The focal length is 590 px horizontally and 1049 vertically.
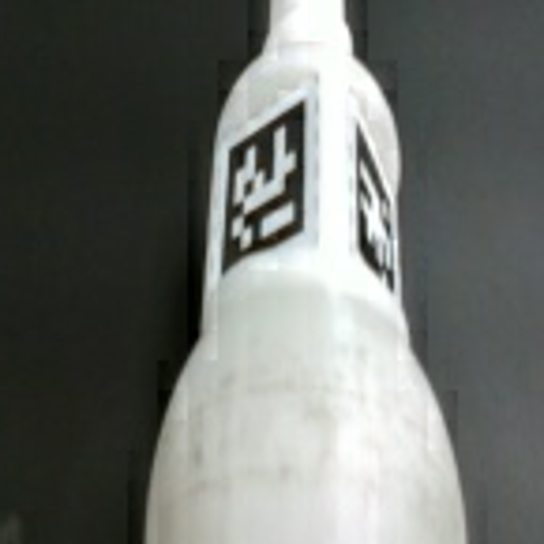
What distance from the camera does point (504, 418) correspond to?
157mm

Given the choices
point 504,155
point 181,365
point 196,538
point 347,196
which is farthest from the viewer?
point 504,155

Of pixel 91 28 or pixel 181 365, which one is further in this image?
pixel 91 28

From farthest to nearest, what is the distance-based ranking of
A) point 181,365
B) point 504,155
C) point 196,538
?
point 504,155, point 181,365, point 196,538

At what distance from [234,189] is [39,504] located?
0.218 feet

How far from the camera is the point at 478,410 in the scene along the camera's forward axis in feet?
0.516

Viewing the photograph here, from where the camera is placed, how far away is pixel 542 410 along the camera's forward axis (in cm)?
15.8

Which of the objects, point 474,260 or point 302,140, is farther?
point 474,260

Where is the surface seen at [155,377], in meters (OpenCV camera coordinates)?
(-0.030, 0.015, 0.154)

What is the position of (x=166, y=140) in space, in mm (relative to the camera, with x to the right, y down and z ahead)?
(-31, -22, 171)

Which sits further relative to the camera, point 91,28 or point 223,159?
point 91,28

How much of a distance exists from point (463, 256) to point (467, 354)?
1.6cm

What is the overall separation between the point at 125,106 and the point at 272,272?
79mm

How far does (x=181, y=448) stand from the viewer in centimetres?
10.1

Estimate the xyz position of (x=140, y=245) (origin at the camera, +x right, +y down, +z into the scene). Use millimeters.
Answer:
(-36, -4, 163)

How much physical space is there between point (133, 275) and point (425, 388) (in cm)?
8.4

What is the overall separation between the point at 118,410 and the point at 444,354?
0.087 metres

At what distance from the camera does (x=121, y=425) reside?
0.494ft

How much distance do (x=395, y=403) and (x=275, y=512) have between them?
2.4 centimetres

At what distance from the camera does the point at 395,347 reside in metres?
0.109

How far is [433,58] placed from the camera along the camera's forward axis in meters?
0.183

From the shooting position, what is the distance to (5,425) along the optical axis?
149mm

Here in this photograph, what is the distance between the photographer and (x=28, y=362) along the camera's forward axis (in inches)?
6.04
